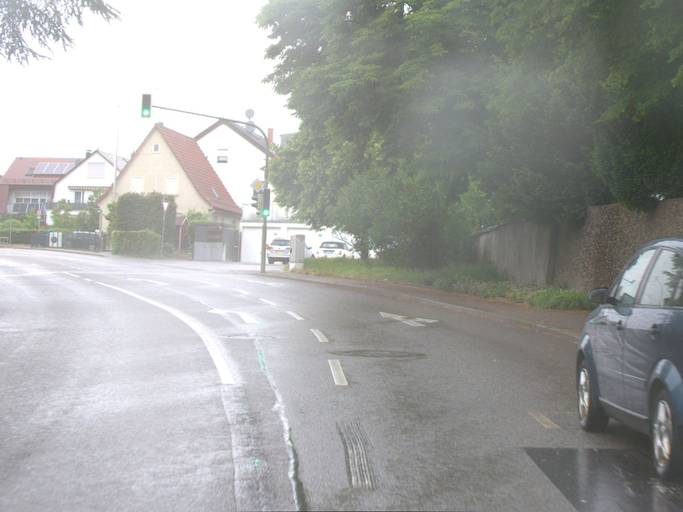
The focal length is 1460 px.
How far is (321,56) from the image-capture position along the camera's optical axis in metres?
41.1

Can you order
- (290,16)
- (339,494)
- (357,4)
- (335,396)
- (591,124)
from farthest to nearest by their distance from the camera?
(290,16)
(357,4)
(591,124)
(335,396)
(339,494)

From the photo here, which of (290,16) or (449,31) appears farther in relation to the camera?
(290,16)

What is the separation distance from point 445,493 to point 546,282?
29.2 m

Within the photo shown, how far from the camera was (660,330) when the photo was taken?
9150 mm

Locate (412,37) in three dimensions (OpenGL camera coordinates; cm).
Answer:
(183, 556, -3745)

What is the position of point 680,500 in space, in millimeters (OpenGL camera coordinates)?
(1995, -1433, -8622)

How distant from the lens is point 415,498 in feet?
28.2

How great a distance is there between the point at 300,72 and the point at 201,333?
22.2m

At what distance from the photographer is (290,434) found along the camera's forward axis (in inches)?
442

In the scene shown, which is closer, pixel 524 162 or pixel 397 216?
pixel 524 162

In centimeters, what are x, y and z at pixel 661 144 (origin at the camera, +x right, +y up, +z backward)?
(570, 197, -2606)

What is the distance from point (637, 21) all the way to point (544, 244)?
15.5 m

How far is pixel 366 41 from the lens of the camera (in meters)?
36.7

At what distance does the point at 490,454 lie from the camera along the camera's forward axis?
402 inches

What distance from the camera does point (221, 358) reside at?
691 inches

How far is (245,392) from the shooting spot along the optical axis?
1409cm

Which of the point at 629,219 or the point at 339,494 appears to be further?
the point at 629,219

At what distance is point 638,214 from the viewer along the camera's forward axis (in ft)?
96.9

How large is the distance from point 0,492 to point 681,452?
410cm

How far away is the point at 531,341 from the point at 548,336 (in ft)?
3.78

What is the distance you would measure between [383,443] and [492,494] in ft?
7.30

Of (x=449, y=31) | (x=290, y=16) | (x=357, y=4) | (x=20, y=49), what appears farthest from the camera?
(x=290, y=16)
